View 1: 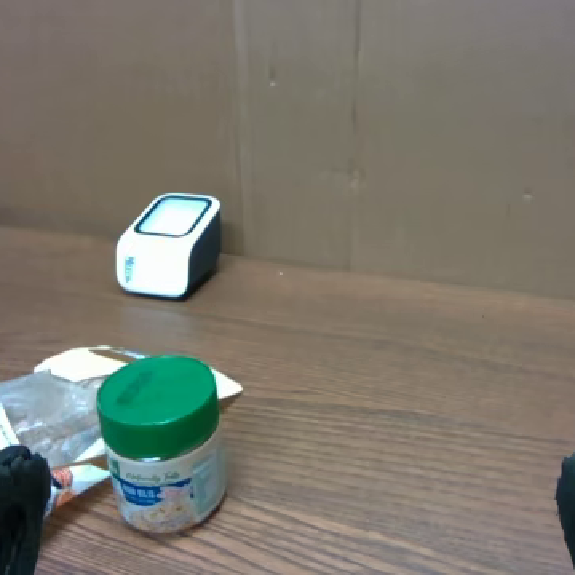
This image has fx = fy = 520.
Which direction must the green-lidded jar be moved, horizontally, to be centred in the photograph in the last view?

right

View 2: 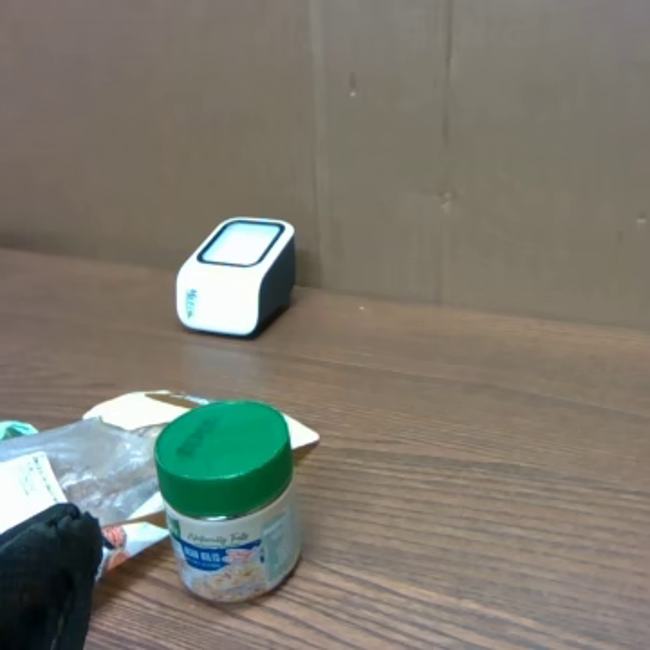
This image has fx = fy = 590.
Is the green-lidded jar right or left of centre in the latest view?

left

